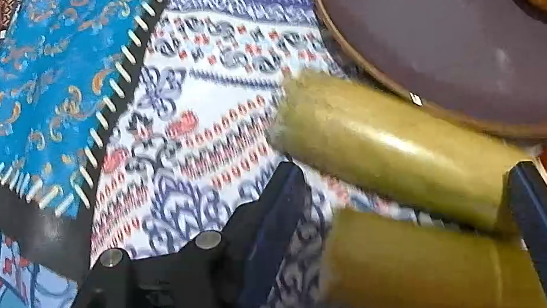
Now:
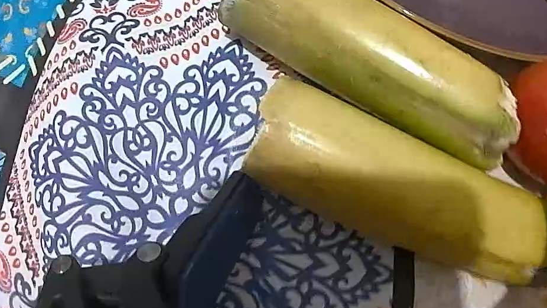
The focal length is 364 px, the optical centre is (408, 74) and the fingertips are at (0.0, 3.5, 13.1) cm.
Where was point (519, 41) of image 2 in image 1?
[543, 111]
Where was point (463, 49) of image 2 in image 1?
[497, 136]
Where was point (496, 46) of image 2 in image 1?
[525, 124]
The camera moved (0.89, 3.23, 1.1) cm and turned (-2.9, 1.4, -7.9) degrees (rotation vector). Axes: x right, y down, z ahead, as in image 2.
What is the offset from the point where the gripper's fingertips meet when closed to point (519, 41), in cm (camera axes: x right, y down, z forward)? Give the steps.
In image 1: (543, 111)
Lens distortion: small
Without the rotation = (543, 111) rotated by (2.9, -1.4, 7.9) degrees = (527, 110)
Disparity in y = 110 - 41 = 69 px
Pixels from centre = 110 - 74 = 36 px
Depth = (focal length * move down - pixels from centre * move ahead) / disparity = (364 * 3.23 - 36 * 1.1) / 69 = (1175.72 - 39.6) / 69 = 1136.12 / 69 = 16.5 cm
Right of the camera ~ 5.2 cm
Down from the camera ~ -1.5 cm
Offset = (right, down, depth) - fingertips = (5.2, -1.5, 16.5) - (0.0, 3.5, 13.1) = (5.2, -5.0, 3.4) cm
Between the fingers? no
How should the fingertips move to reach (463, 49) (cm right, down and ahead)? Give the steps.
In image 1: (497, 136)
Lens distortion: small
Without the rotation = (497, 136) rotated by (2.9, -1.4, 7.9) degrees = (479, 128)
Disparity in y = 128 - 49 = 79 px
Pixels from centre = 128 - 74 = 54 px
Depth = (focal length * move down - pixels from centre * move ahead) / disparity = (364 * 3.23 - 54 * 1.1) / 79 = (1175.72 - 59.4) / 79 = 1116.32 / 79 = 14.1 cm
Right of the camera = (x - centre x) * depth / focal length = (463 - 408) * 14.1 / 364 = 2.1 cm
Down from the camera = (y - centre y) * depth / focal length = (49 - 74) * 14.1 / 364 = -1.0 cm
Offset = (right, down, depth) - fingertips = (2.1, -1.0, 14.1) - (0.0, 3.5, 13.1) = (2.1, -4.5, 1.0) cm
Between the fingers? no
